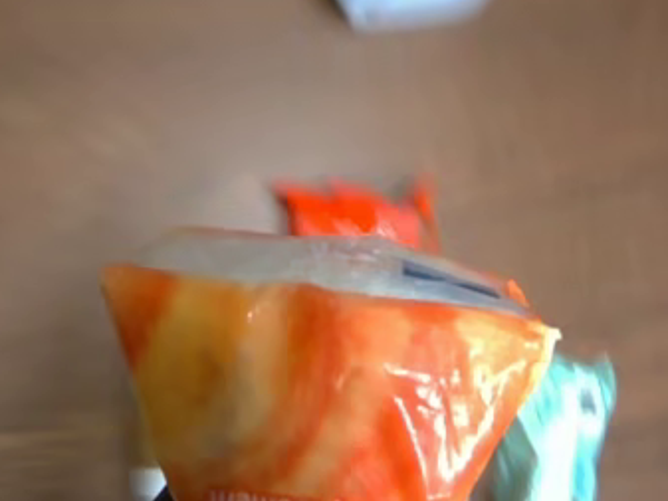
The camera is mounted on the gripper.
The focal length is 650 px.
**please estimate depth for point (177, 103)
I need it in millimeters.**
366 millimeters

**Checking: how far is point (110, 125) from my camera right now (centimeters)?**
35.5 centimeters

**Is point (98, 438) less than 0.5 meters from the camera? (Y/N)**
Y

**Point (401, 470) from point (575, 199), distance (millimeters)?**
387 millimeters

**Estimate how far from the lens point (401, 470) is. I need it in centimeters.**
6.6 centimeters

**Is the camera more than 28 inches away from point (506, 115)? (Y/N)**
N

